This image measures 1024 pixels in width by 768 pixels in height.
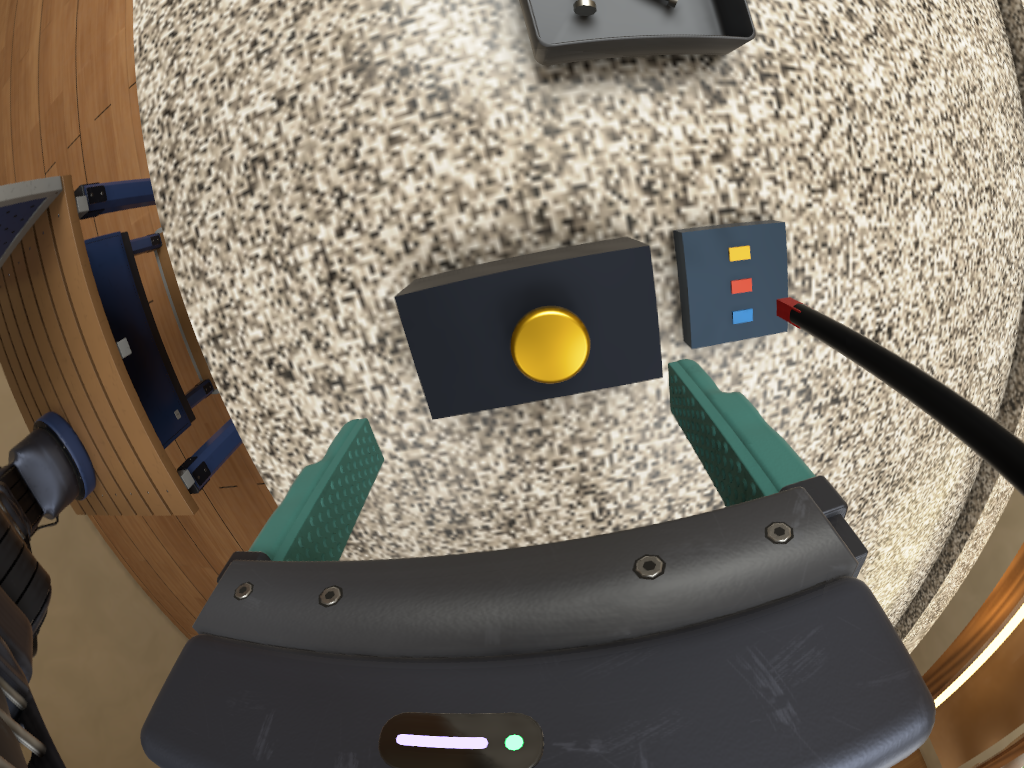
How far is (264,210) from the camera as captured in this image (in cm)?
31.7

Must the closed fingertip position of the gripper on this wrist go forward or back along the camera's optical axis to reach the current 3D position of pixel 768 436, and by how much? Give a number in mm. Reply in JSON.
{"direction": "back", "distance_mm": 61}

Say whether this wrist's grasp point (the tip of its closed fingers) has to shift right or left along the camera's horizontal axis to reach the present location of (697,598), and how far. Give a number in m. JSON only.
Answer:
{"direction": "right", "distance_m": 0.022}

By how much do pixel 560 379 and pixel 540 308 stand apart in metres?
0.049

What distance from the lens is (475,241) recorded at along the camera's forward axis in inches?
13.05

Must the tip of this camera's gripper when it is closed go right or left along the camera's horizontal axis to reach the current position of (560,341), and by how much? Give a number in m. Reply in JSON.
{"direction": "right", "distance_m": 0.029}

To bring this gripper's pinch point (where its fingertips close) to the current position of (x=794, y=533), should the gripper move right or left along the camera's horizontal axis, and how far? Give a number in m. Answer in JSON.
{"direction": "right", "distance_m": 0.040}

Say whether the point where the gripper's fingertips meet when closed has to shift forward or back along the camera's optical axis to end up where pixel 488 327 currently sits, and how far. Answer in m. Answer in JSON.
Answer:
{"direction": "forward", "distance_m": 0.143}

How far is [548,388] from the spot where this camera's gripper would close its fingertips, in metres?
0.164

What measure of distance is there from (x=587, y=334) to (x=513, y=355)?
0.162 ft

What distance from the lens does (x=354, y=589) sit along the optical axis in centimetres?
6.1

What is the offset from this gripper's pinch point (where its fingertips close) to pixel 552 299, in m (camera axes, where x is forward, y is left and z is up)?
(0.134, -0.026, 0.069)

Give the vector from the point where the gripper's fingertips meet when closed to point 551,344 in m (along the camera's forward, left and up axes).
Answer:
(0.117, -0.023, 0.036)

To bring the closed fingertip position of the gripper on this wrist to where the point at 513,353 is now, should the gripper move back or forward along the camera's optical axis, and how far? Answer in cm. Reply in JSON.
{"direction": "forward", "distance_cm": 12.1}

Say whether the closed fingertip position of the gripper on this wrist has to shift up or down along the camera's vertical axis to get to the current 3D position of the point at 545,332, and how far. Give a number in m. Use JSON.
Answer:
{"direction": "up", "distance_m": 0.044}

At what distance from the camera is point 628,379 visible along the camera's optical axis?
1.017ft

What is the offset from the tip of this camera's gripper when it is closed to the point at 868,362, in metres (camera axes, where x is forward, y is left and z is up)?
(0.012, -0.180, 0.022)

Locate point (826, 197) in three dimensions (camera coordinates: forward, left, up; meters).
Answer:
(0.297, -0.295, 0.175)

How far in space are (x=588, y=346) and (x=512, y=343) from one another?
49 mm

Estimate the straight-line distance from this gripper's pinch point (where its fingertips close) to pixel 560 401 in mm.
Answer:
242
